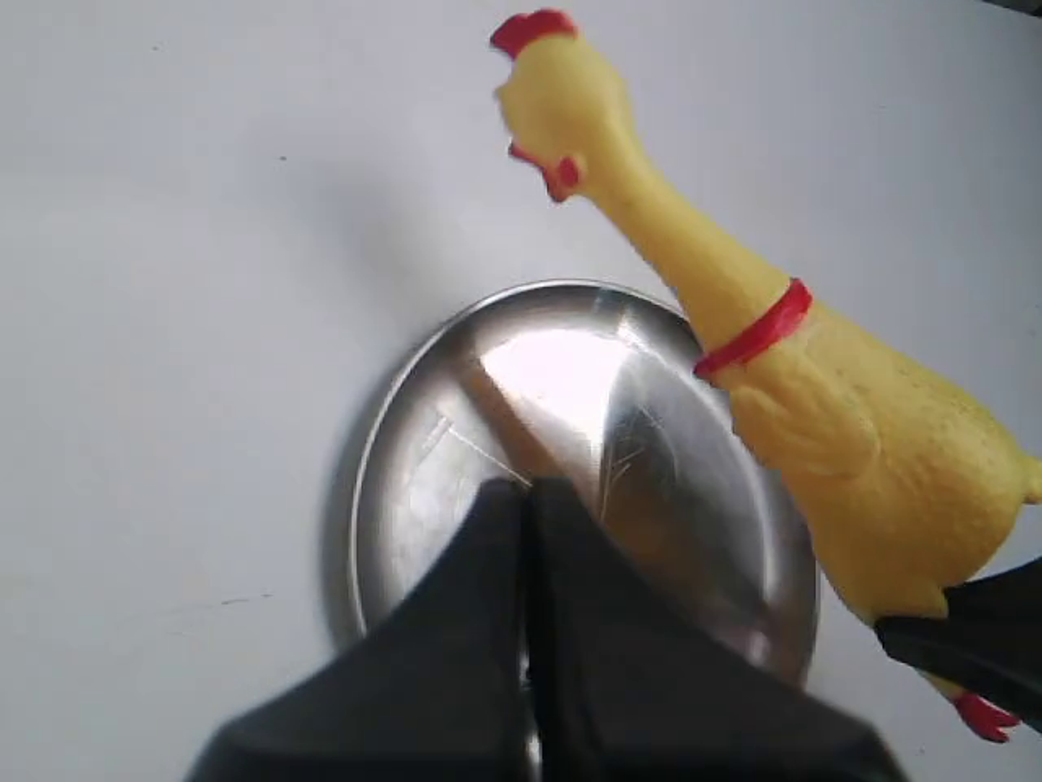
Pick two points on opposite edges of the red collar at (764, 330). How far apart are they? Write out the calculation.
Real size ≈ 3.5 cm
Edge pixels: (716, 372), (810, 292)
Apparent size = sqrt((810 - 716)^2 + (372 - 292)^2) = 123 px
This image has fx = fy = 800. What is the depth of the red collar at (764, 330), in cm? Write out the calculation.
Distance = focal length * real size / apparent size = 800 * 3.5 / 123 = 22.8 cm
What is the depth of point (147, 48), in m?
0.37
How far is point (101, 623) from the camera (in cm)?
31.0
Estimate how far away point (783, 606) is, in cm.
42.1
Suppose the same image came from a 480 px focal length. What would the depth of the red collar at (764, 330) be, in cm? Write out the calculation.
Distance = focal length * real size / apparent size = 480 * 3.5 / 123 = 13.7 cm
